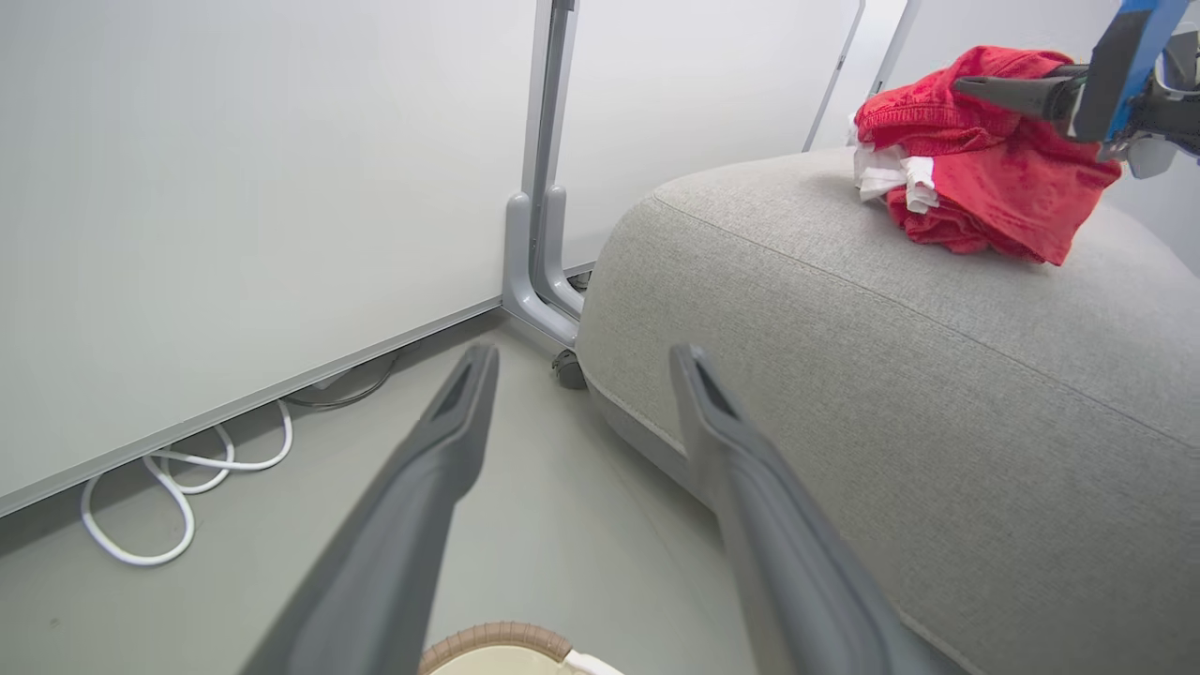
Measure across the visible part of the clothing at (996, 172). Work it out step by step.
Physical span ≈ 16.9 cm
Edge pixels: (949, 66), (1036, 261)
Span in the image = √((1036 − 949)² + (261 − 66)²) = 214 px
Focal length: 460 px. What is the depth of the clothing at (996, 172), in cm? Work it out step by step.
Distance from the camera = focal length × physical span ÷ span in the image = 460 × 16.9 ÷ 214 = 36.3 cm
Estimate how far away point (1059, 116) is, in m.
0.292
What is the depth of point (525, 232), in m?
0.687
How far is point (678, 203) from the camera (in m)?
0.436
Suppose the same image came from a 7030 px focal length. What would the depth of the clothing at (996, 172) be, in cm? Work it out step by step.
Distance from the camera = focal length × physical span ÷ span in the image = 7030 × 16.9 ÷ 214 = 555.2 cm
